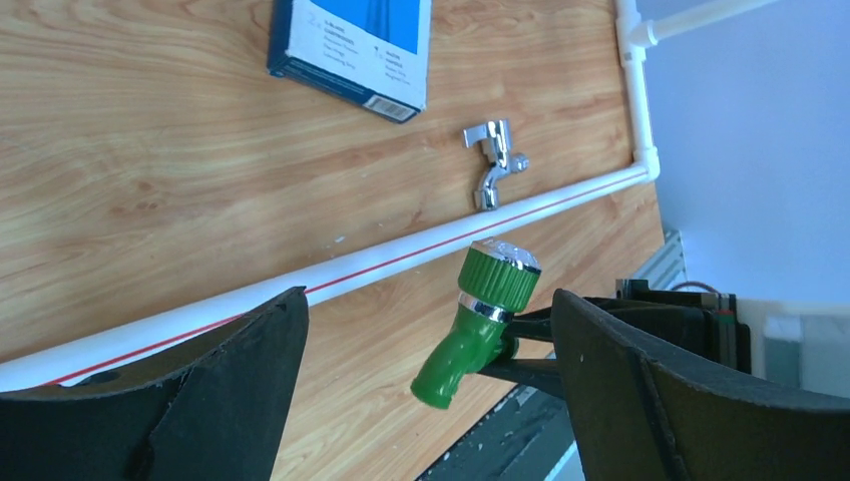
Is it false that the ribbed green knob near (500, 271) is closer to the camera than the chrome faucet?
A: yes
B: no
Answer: B: no
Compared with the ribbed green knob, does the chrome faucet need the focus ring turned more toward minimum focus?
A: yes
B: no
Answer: B: no
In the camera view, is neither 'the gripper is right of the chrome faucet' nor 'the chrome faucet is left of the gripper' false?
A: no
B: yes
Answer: A: no
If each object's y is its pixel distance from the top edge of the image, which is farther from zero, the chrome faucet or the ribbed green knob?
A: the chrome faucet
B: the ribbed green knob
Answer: B: the ribbed green knob
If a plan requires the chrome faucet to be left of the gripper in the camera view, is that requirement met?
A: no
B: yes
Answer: A: no
